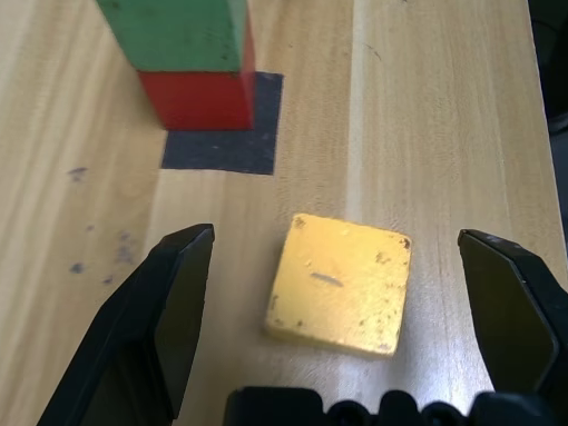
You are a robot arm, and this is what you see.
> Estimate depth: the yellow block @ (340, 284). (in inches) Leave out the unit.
5.1
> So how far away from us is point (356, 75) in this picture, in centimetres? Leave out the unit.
20.8
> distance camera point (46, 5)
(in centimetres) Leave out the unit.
23.3
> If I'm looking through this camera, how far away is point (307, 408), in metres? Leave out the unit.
0.062
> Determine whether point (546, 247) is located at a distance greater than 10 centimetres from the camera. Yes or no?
Yes.
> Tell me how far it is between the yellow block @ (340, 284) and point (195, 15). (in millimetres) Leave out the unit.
95
